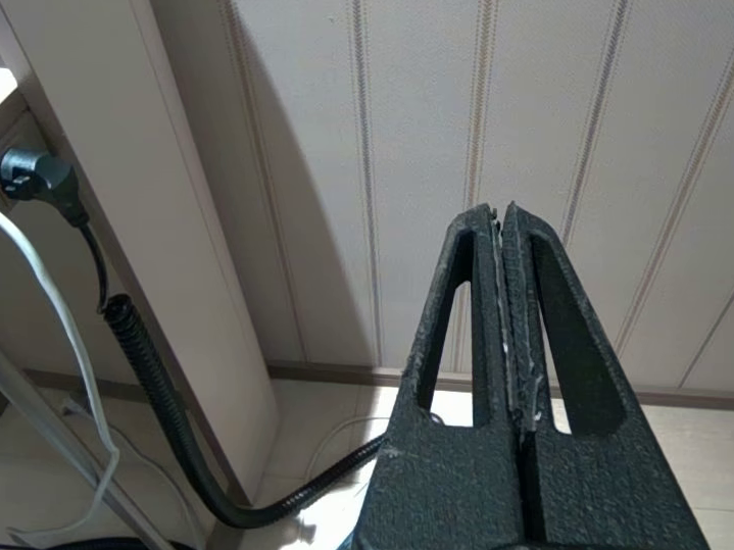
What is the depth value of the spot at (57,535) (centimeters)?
109.3 cm

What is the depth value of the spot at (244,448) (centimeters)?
99.9 cm

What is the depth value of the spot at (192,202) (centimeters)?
74.7 cm

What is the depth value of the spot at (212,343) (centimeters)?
83.1 cm

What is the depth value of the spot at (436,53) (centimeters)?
62.8 cm

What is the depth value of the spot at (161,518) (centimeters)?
110.1 cm

